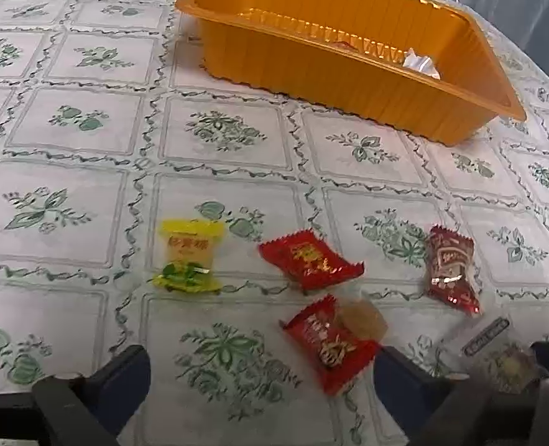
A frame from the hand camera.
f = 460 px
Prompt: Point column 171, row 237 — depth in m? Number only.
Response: 0.224

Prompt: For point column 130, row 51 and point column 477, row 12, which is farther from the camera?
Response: point column 477, row 12

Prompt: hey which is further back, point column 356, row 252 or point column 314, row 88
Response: point column 314, row 88

